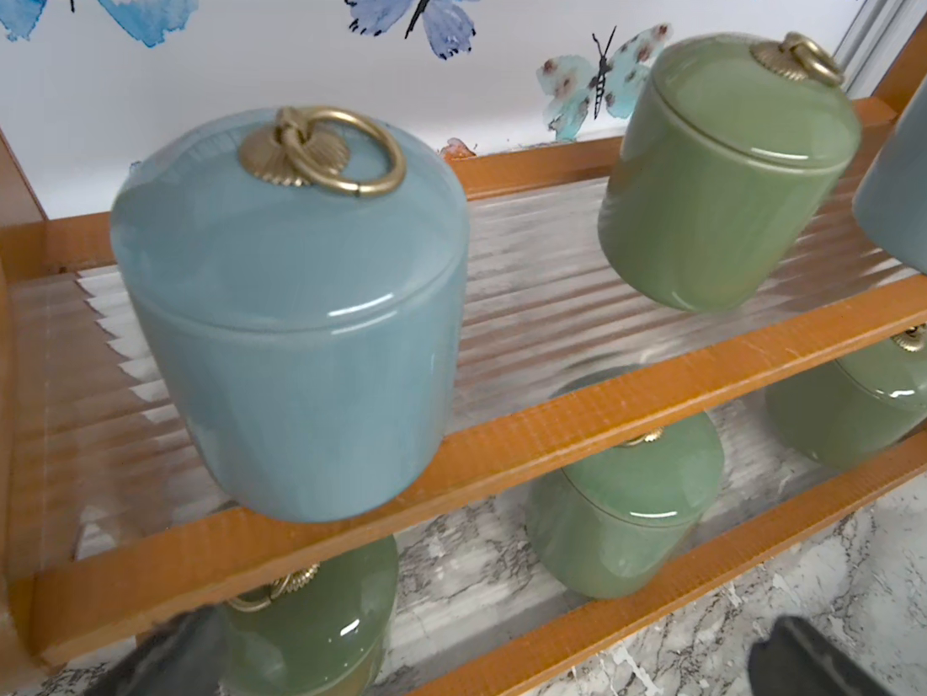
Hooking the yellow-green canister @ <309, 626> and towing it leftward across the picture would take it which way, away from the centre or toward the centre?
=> away from the centre
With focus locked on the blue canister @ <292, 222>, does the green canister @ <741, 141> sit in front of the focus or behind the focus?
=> behind the focus
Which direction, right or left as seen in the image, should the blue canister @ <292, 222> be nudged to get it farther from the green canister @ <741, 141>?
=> left
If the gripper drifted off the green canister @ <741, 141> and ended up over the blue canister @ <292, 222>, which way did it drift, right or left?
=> left
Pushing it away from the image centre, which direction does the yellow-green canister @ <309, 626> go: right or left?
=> left
